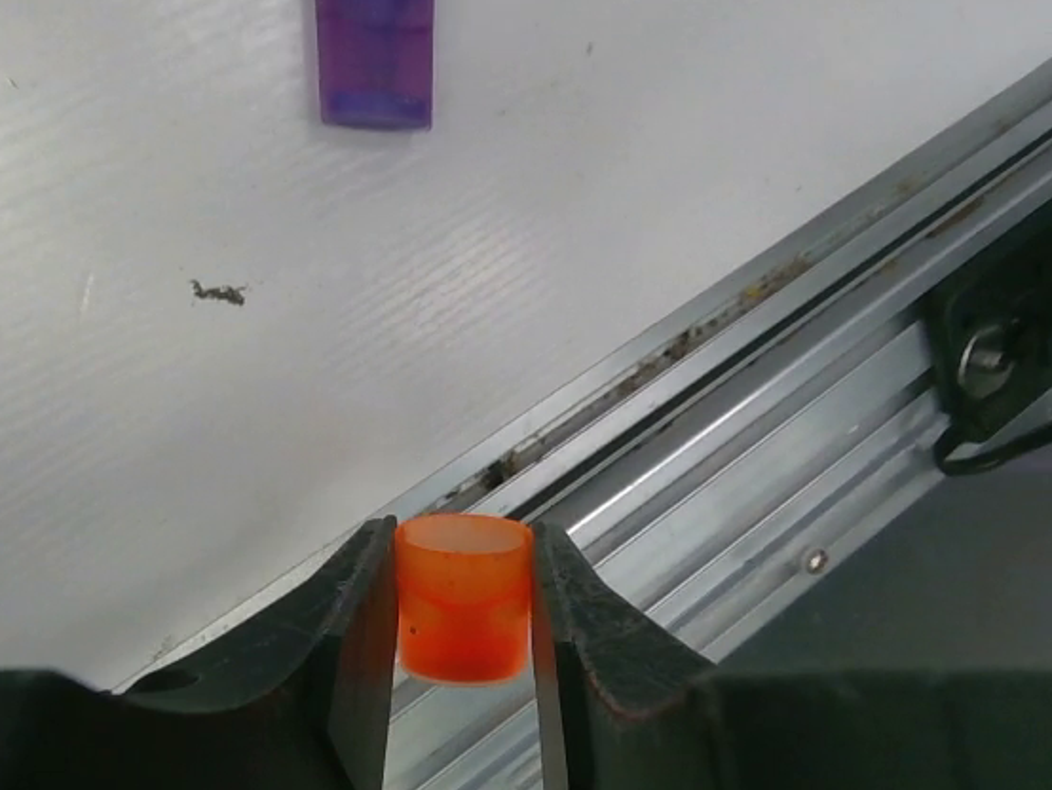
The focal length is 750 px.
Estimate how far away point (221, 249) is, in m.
0.173
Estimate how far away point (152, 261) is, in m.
0.168
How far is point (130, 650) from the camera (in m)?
0.191
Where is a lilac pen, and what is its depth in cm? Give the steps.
Position in the image: (373, 31)
Edge pixels: (319, 58), (432, 58)
Apparent size = 432 - 319 = 113 px
True size ≈ 2.5 cm
Depth = focal length * true size / apparent size = 750 * 2.5 / 113 = 16.6 cm
